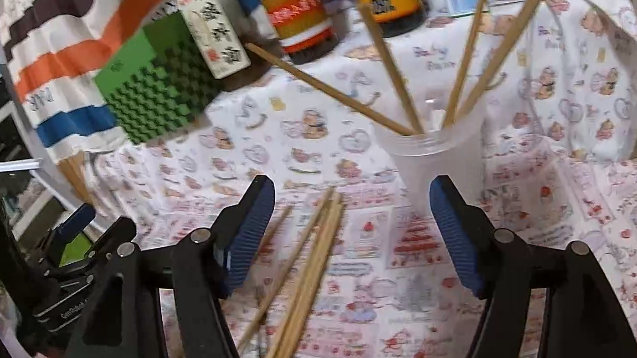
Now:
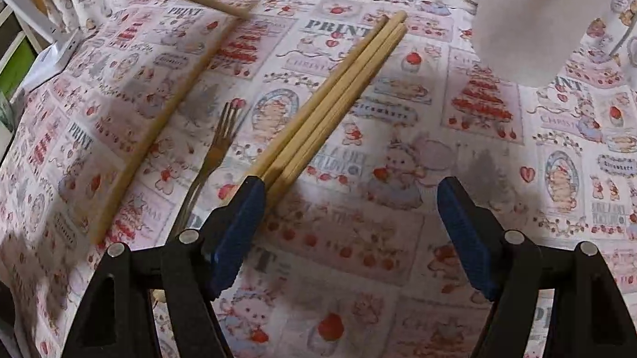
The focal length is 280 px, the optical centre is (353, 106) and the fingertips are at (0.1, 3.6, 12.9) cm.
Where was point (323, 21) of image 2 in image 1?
[310, 215]
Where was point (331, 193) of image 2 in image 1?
[324, 321]
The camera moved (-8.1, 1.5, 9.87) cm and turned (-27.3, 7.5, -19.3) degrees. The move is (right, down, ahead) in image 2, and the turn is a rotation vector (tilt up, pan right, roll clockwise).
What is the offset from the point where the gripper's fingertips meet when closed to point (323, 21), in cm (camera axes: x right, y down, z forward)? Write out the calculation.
In image 1: (310, 215)
Lens distortion: too large to triangulate
Depth ≈ 21.6 cm
Right of the camera ≈ -2.4 cm
Down from the camera ≈ -6.8 cm
From the fingertips = (right, down, depth) - fingertips = (-2.4, -6.8, 21.6) - (0.1, 3.6, 12.9) = (-2.5, -10.4, 8.7) cm
Between the fingers? no
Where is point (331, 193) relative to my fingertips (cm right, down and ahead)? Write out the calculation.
In image 1: (324, 321)
Lens distortion: too large to triangulate
Depth ≈ 13.0 cm
Right of the camera ≈ -1.1 cm
Down from the camera ≈ 4.2 cm
From the fingertips = (right, down, depth) - fingertips = (-1.1, 4.2, 13.0) - (0.1, 3.6, 12.9) = (-1.2, 0.6, 0.1) cm
Between the fingers? yes
